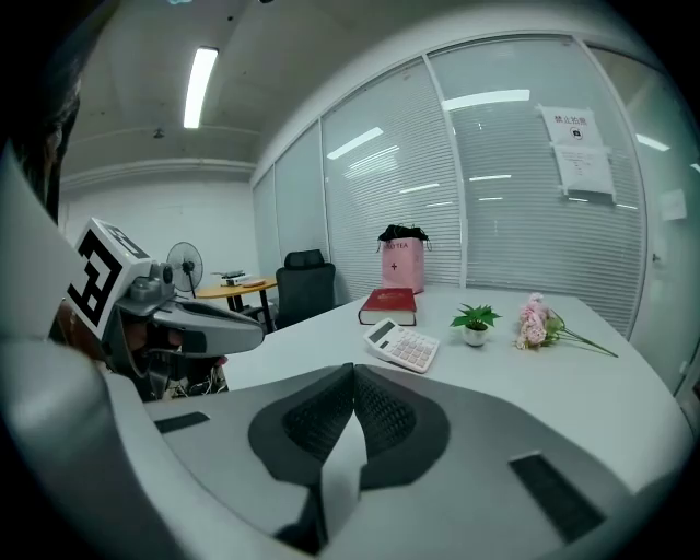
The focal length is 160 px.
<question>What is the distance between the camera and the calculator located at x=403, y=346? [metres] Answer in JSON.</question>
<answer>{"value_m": 0.34}</answer>
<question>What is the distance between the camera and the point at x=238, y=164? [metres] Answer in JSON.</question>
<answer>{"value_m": 2.29}</answer>
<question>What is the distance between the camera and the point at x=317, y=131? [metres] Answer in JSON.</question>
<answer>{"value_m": 1.35}</answer>
